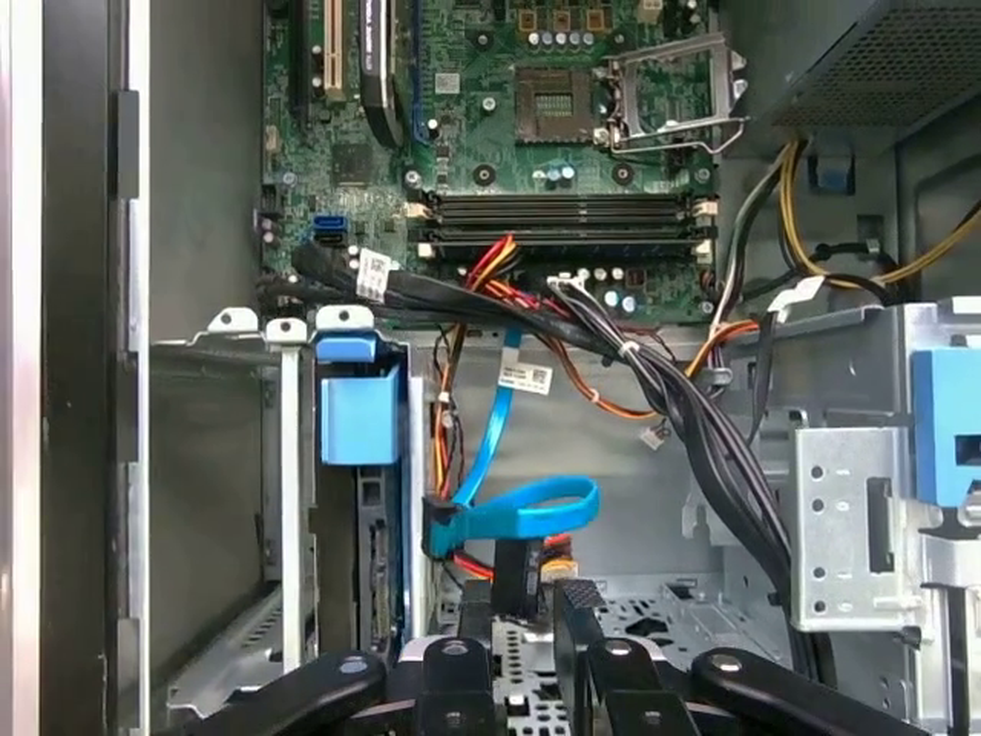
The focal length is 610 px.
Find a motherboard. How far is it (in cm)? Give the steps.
Position in the image: (440, 129)
Endpoints: (264, 162), (711, 162)
Span in pixels = 711 - 264 = 447 px
Actual span ~ 24.2 cm
Distance from the camera = focal length * actual span / span in pixels = 610 * 24.2 / 447 = 33.0 cm
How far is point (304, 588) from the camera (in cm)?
18.9
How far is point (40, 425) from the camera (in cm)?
16.7
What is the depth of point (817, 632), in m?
0.199
